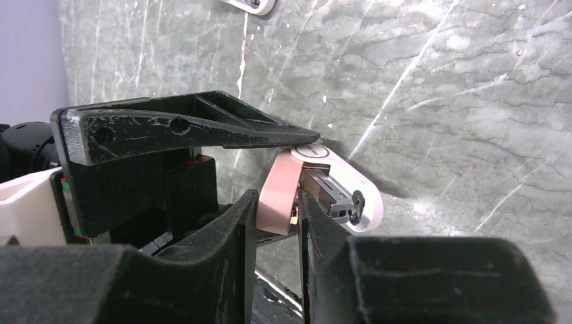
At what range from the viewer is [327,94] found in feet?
0.627

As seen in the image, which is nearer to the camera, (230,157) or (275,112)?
(275,112)

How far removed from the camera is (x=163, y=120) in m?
0.136

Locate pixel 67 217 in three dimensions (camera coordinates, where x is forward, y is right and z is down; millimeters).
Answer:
(136, -105, 27)

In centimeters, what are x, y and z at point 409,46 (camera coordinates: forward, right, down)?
(15.4, 6.2, -6.0)

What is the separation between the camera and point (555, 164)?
4.89 inches

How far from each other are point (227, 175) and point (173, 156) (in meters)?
0.097

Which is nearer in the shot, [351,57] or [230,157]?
[351,57]

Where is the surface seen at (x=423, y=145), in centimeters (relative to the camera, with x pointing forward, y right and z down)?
(15.8, 7.1, -0.8)

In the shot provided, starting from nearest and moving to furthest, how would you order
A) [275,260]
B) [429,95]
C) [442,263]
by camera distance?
[442,263]
[429,95]
[275,260]

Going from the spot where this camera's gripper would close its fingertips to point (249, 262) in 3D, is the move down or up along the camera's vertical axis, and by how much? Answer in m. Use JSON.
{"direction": "down", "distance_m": 0.020}

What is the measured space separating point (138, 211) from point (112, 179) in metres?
0.025

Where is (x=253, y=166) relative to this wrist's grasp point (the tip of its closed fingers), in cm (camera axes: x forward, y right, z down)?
(10.1, -2.6, -1.4)

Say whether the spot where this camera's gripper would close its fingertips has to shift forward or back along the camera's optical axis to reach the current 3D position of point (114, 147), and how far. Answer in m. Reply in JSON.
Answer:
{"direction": "back", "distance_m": 0.024}

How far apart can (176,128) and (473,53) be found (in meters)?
0.145

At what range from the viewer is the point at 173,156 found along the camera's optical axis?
0.595 ft

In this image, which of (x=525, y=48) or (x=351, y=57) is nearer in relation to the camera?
(x=525, y=48)

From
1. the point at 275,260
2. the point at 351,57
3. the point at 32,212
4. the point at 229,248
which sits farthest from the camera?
the point at 275,260

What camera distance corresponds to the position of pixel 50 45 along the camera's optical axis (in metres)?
0.539

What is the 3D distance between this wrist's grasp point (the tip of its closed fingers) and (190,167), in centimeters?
7.5

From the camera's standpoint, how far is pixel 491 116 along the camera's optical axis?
13.6 cm

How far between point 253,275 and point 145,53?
317 millimetres

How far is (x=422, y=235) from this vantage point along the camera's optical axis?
0.168 metres

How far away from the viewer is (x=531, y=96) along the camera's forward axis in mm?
125

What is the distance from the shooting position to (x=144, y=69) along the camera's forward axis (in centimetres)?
34.8

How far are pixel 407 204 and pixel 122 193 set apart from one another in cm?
15.5

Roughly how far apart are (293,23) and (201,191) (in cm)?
13.2
